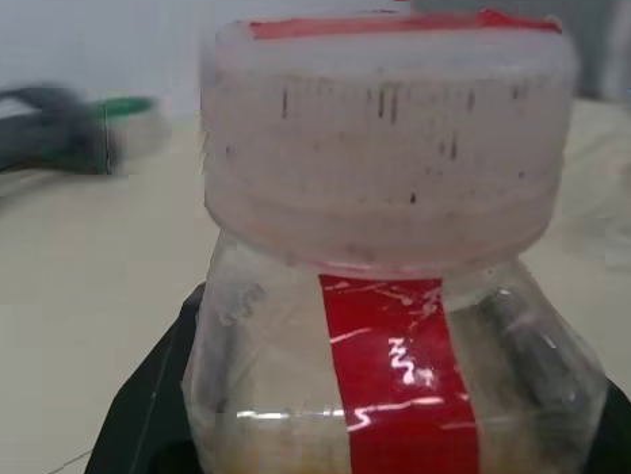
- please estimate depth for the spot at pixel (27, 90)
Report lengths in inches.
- 17.7 inches.
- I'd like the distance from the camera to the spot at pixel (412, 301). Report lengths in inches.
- 2.5 inches.
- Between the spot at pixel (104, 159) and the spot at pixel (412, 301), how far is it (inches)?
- 18.6 inches.
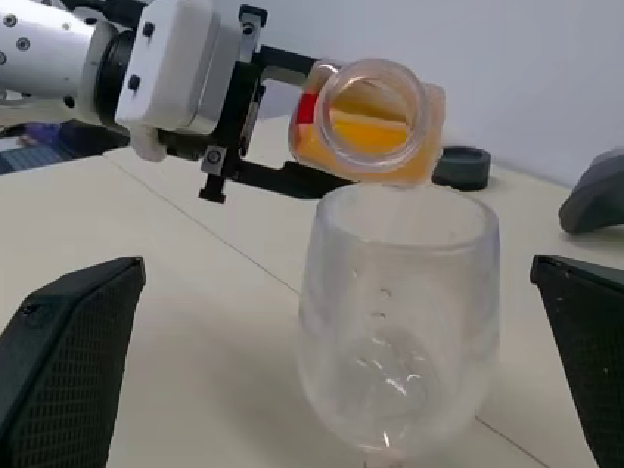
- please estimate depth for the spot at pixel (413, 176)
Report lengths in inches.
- 8.3 inches.
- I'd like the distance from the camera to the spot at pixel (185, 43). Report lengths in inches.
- 7.7 inches.
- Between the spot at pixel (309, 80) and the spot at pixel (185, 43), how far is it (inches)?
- 2.1 inches.
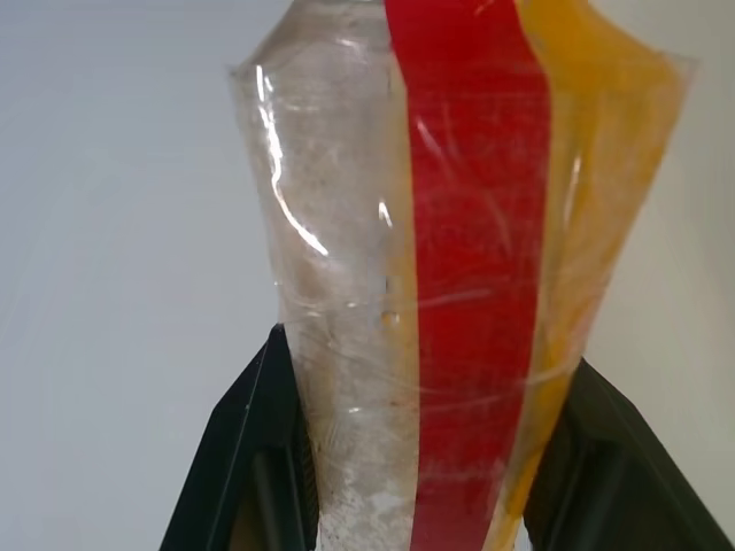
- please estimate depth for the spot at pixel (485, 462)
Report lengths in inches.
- 2.6 inches.
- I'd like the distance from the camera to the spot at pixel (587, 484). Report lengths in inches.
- 2.5 inches.
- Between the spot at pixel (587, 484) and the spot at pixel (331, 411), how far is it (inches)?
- 1.5 inches.
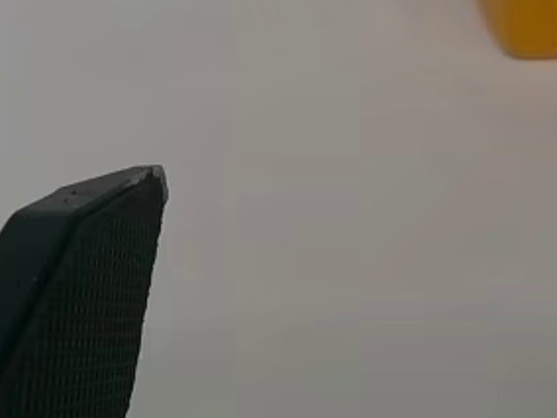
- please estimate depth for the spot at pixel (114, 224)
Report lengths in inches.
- 3.4 inches.
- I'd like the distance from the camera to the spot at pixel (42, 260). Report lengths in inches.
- 2.9 inches.
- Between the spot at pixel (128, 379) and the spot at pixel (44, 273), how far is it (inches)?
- 0.9 inches.
